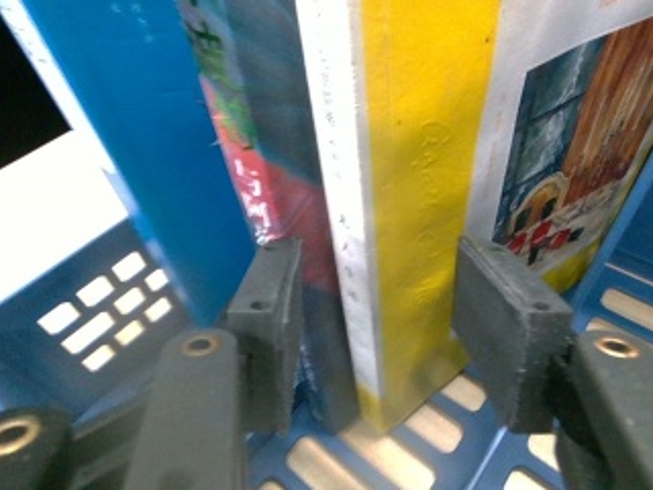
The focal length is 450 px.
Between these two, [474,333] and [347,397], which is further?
[347,397]

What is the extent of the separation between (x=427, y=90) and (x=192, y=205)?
10.8cm

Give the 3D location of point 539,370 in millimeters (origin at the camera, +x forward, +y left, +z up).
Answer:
(73, -36, -21)

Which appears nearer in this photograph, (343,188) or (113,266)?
(343,188)

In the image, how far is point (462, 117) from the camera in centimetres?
10.6

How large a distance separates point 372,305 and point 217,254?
8.6 centimetres

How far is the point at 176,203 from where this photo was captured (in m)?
0.17

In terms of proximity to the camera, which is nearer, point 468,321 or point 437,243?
point 468,321

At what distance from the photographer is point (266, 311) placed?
0.234 ft

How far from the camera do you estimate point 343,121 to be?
0.09m

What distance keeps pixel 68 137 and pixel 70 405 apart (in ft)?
0.94

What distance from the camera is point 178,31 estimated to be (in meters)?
0.14

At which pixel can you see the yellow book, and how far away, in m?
[419,154], 0.105 m

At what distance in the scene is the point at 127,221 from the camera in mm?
196

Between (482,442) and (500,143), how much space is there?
0.14 meters

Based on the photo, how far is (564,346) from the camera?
0.07 meters

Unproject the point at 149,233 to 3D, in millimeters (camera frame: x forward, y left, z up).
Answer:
(173, 68, 4)

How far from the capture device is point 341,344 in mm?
162
